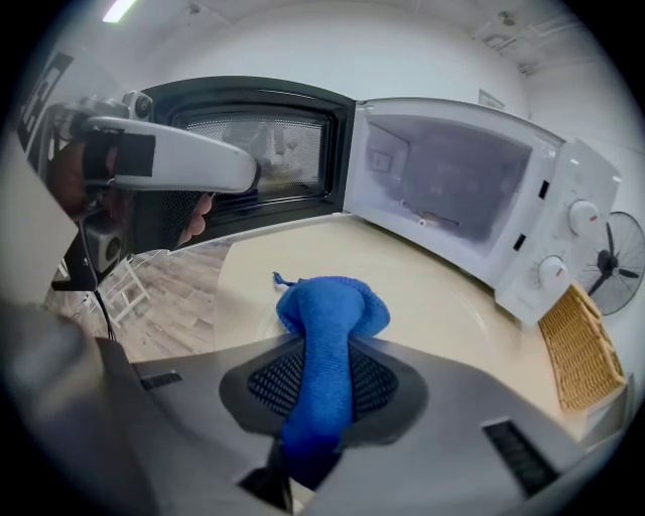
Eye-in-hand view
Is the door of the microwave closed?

No, it is open.

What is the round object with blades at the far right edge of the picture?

A fan

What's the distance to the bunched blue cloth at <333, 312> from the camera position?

10.1 centimeters

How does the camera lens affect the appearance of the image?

The wide-angle lens curves straight lines and leaves the corners dark.

